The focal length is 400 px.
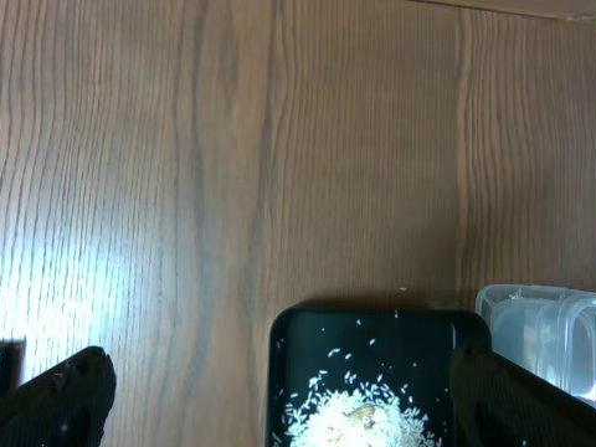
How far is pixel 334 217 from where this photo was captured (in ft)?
1.245

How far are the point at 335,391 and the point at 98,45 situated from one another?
38.3 centimetres

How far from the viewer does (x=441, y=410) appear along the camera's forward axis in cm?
37.1

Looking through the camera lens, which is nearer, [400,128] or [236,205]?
[236,205]

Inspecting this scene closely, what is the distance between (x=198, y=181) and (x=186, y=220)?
0.037 meters

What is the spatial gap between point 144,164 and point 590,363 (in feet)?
1.521

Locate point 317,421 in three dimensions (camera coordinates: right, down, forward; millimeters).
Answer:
(16, 173, 351)

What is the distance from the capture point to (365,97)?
0.399m

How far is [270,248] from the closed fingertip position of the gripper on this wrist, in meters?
0.272

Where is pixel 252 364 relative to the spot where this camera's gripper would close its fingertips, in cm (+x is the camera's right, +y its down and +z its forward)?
(-3.5, 9.0, 25.6)

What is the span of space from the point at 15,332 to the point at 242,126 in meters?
0.265

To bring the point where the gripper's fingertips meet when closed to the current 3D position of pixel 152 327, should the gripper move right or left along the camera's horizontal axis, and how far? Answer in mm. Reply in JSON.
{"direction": "left", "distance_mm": 121}

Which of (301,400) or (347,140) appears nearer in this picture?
(301,400)

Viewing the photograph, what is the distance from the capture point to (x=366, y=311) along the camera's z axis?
14.52 inches

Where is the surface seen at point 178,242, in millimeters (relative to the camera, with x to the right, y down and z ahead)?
(-107, 17, 354)

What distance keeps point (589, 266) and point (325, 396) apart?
0.970 feet

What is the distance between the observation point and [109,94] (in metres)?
0.360

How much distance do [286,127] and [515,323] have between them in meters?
0.288

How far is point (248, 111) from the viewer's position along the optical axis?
37.9 centimetres

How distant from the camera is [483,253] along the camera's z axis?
39.9 centimetres

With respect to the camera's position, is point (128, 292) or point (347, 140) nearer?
point (128, 292)

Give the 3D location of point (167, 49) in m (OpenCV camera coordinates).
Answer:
(-0.124, -0.165, 0.373)

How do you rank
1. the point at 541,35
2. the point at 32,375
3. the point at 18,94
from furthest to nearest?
the point at 541,35
the point at 18,94
the point at 32,375

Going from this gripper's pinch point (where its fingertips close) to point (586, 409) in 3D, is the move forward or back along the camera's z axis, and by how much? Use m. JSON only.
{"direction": "back", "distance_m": 0.031}

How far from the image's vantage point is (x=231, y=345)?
35.1 centimetres

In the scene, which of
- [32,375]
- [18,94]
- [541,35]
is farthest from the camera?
[541,35]

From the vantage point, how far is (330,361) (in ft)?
1.180
